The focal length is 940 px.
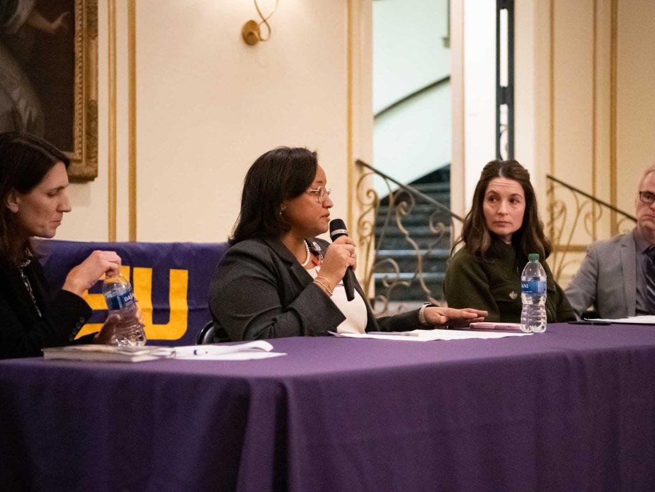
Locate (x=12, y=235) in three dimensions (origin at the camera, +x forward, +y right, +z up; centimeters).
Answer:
(232, -77, 3)

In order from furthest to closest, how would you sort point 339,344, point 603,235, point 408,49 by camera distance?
point 408,49 → point 603,235 → point 339,344

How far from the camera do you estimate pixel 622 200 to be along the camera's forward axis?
25.6 feet

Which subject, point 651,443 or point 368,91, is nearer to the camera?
point 651,443

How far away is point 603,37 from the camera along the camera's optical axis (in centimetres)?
772

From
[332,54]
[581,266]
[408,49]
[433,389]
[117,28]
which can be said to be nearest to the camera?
[433,389]

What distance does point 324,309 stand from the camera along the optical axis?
2.48 m

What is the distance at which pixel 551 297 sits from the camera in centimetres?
346

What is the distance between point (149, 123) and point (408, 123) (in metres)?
6.16

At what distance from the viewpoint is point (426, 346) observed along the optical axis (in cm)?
203

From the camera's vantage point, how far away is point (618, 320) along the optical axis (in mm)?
3056

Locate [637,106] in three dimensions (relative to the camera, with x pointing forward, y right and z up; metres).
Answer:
(7.69, 2.55, 1.14)

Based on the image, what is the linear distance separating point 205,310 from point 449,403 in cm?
289

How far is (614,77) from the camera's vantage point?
25.4ft

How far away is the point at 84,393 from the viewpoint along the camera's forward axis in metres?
1.70

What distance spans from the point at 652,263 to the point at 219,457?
288cm

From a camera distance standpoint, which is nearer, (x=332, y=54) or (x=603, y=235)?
(x=332, y=54)

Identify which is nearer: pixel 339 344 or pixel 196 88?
pixel 339 344

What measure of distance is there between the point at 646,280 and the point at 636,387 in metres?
1.87

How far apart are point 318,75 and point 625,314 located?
2.80m

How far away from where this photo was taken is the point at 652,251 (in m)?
3.94

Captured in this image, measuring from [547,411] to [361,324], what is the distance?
106 cm

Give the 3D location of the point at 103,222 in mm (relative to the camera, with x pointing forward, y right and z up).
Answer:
(4763, -1130, 120)
